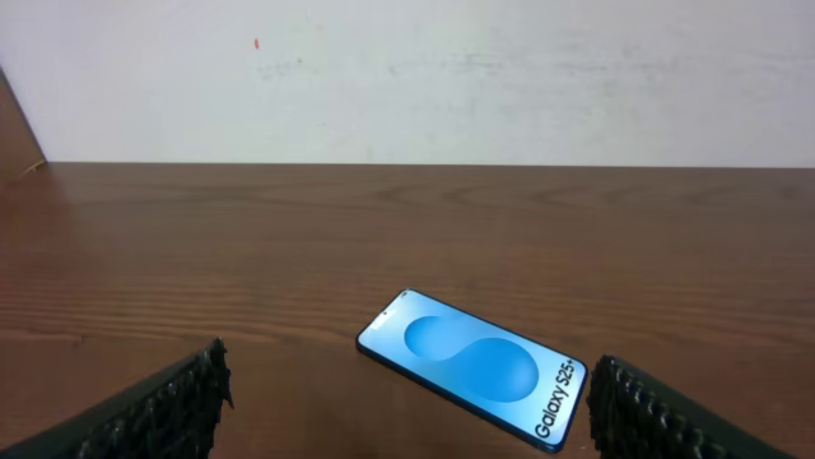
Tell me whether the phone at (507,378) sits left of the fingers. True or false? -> False
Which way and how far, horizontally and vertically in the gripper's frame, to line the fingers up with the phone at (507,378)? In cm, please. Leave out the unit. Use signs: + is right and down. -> 6.7, 14.4
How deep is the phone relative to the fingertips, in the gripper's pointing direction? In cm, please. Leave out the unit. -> 13.9
